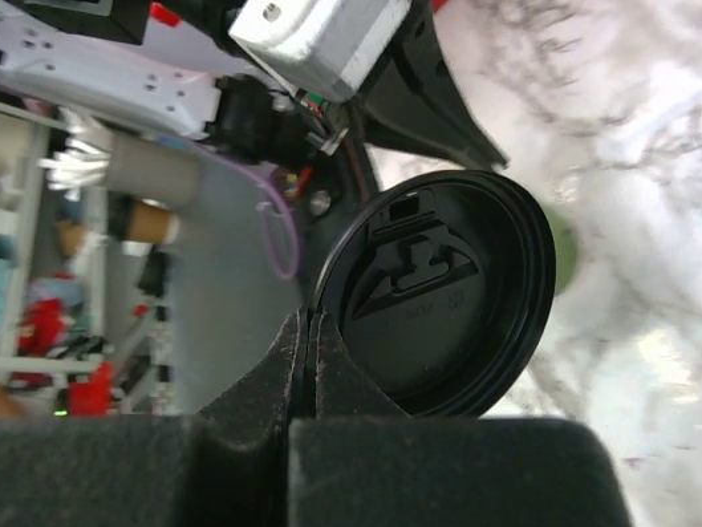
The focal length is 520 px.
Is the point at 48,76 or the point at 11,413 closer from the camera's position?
the point at 48,76

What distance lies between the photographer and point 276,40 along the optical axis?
162 mm

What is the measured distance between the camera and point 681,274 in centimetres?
30.9

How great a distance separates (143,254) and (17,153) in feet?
6.35

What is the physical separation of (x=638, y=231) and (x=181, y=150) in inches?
31.84

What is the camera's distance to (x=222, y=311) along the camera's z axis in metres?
0.77

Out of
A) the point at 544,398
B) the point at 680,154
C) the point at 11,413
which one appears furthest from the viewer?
the point at 11,413

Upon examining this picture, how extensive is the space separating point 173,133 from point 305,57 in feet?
1.38

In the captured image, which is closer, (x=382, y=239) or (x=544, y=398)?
(x=382, y=239)

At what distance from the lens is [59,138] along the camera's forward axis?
267.1 cm

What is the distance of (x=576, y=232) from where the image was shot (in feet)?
1.19

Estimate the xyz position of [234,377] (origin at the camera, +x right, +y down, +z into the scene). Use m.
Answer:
(-0.159, 0.155, 0.705)

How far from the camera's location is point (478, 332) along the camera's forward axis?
0.19 m

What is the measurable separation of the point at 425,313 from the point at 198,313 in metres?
0.71

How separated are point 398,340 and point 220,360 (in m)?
0.61

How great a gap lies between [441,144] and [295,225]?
402 mm

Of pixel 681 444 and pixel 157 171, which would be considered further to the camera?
pixel 157 171

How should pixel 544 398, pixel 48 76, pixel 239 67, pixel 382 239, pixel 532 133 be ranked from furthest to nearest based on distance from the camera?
1. pixel 239 67
2. pixel 48 76
3. pixel 532 133
4. pixel 544 398
5. pixel 382 239

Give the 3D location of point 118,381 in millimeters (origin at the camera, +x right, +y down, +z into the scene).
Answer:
(-472, 240, 1043)

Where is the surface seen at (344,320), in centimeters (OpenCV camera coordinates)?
(-0.2, 1.8, 16.4)

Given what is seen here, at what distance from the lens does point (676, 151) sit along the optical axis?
0.32m

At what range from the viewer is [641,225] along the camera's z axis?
33.1 centimetres

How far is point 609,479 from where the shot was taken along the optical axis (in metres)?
0.03
